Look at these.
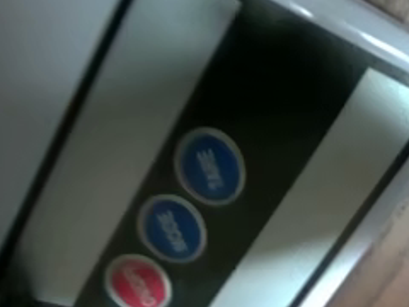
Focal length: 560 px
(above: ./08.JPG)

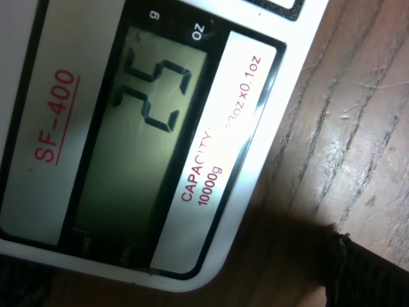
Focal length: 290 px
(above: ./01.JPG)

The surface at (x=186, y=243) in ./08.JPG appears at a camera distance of 4 in.
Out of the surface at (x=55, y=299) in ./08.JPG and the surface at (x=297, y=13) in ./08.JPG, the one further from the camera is the surface at (x=55, y=299) in ./08.JPG.
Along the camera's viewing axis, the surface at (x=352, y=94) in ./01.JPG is 4 in out.
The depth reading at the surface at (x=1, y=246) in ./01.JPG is 3 in.
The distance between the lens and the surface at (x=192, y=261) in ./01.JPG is 3 in.
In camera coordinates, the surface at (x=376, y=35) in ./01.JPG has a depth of 3 in.
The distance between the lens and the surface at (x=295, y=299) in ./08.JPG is 4 in.
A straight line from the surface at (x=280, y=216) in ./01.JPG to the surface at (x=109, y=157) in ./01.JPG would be 2 in long.
